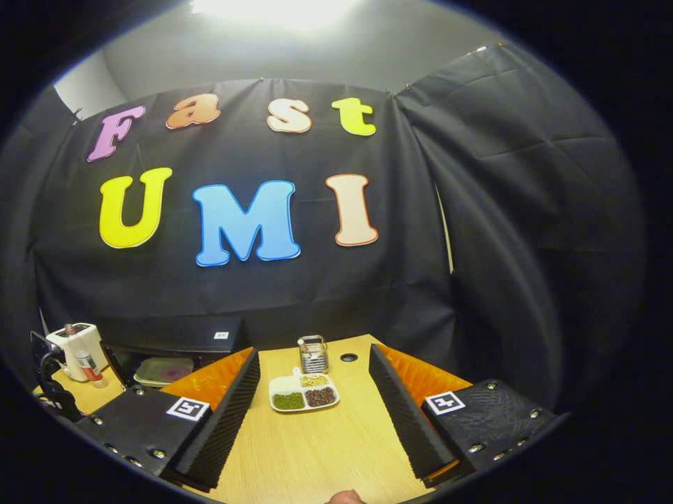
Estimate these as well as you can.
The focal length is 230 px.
the spot at pixel (x=221, y=295) camera range	22.9 inches
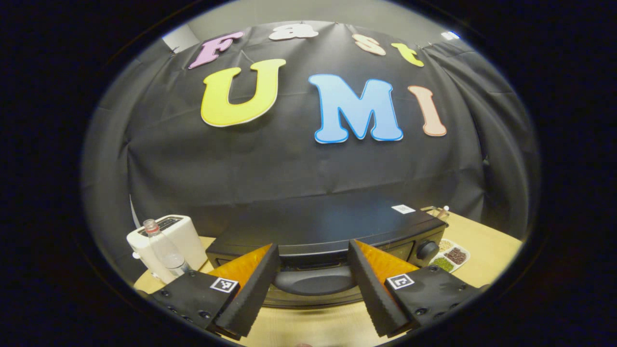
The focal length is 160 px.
the round knob at pixel (x=426, y=249) camera range	5.8 inches
